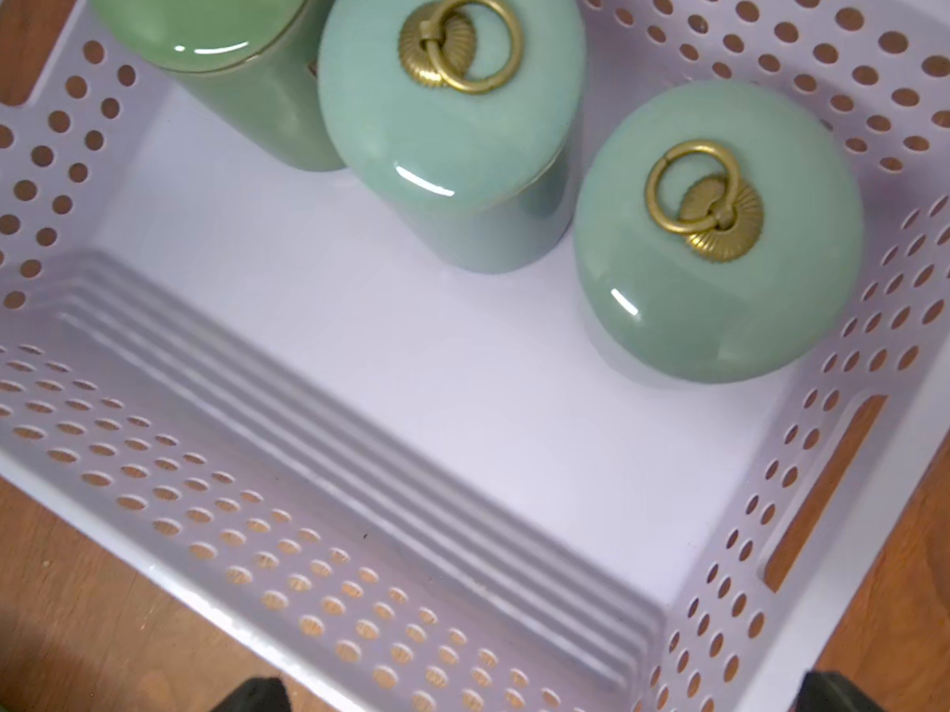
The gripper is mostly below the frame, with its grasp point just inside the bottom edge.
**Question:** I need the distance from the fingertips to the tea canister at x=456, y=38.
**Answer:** I estimate 14.9 cm.

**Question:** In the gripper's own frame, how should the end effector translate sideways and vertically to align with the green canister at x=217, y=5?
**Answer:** Aligning the claw with the green canister at x=217, y=5 in the gripper frame takes 9.7 cm left and 11.5 cm up.

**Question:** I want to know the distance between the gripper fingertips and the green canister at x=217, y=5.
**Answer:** The fingertips are 19.4 cm from the green canister at x=217, y=5.

